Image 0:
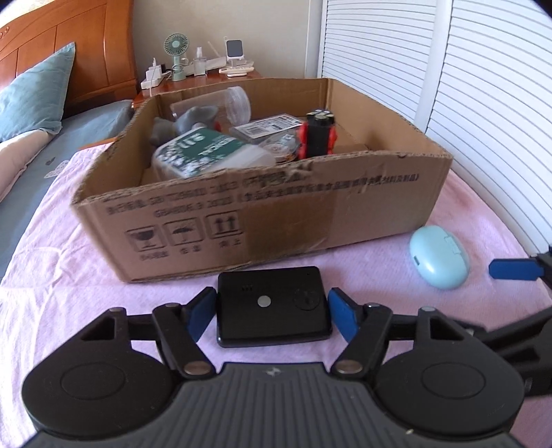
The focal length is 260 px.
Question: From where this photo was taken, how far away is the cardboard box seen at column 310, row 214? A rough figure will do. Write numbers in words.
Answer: fifteen centimetres

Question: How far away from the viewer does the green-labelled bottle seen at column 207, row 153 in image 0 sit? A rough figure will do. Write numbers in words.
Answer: eighteen centimetres

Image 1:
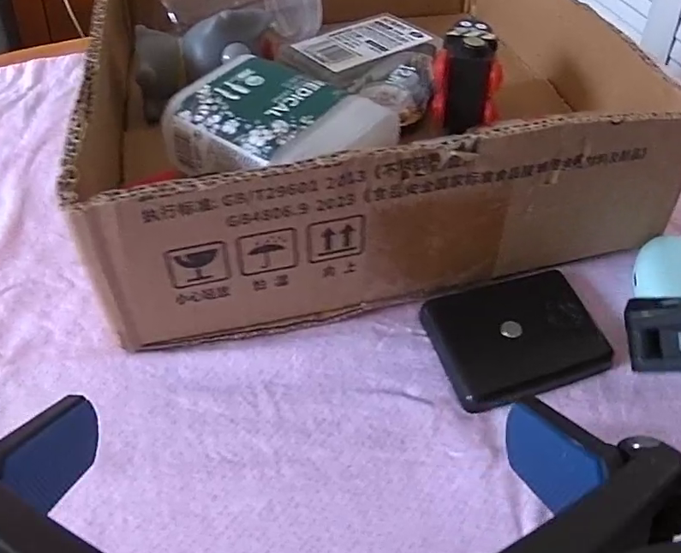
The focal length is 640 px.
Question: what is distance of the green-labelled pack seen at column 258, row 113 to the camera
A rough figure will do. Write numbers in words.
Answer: twenty-five centimetres

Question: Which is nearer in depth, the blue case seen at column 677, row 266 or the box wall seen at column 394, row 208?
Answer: the box wall

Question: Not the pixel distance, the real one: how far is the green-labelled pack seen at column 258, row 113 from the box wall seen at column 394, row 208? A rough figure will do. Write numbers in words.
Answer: seven centimetres

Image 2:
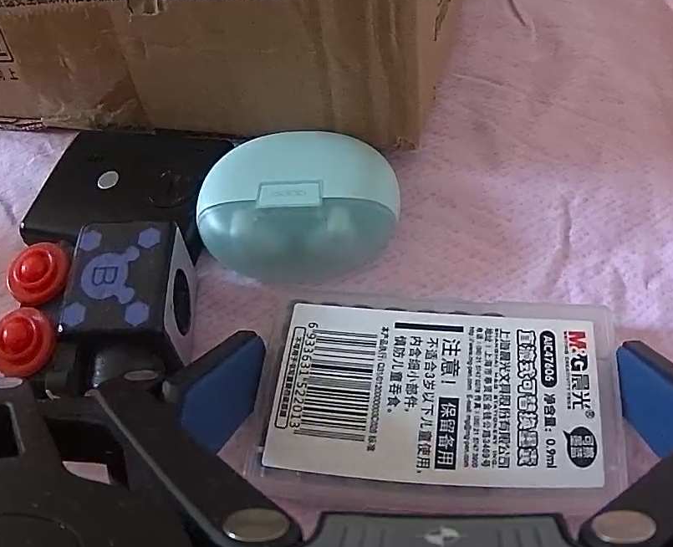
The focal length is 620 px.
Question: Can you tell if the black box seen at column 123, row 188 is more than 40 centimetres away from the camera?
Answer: no

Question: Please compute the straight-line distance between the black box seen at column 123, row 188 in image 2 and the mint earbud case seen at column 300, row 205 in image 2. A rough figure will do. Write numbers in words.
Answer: seven centimetres

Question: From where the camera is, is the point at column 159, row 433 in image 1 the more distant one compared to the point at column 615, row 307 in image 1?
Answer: no

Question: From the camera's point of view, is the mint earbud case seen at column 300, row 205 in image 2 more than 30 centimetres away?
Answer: no

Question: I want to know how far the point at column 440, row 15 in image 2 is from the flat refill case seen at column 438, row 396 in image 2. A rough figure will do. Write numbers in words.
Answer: twelve centimetres

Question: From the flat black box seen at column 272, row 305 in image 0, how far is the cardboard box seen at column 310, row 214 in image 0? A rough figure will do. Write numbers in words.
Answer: six centimetres

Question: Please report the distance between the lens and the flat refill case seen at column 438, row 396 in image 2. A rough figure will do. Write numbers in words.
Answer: fourteen centimetres

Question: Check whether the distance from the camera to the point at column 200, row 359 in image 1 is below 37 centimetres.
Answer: yes

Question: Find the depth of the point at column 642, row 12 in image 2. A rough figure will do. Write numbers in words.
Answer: twenty-four centimetres

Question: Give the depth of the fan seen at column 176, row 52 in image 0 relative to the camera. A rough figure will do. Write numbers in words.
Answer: seventy-seven centimetres

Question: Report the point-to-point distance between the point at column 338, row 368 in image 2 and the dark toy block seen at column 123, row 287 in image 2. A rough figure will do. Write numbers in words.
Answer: six centimetres

